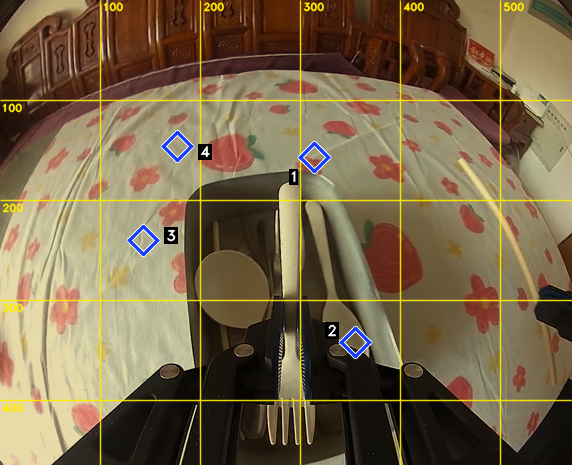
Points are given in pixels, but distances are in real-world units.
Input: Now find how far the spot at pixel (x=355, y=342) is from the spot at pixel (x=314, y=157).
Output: I'd say 223 mm.
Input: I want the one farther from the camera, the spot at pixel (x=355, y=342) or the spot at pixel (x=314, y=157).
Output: The spot at pixel (x=314, y=157), it's more distant.
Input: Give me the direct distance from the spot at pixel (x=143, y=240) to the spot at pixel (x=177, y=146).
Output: About 154 mm.
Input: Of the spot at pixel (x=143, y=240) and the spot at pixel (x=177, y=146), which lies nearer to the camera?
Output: The nearer one is the spot at pixel (x=143, y=240).
